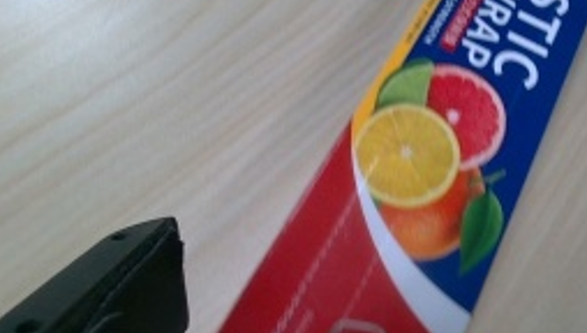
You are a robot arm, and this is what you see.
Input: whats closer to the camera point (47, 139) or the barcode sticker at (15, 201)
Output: Not in frame
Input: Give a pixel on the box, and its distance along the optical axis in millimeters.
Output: (389, 274), 120 millimeters
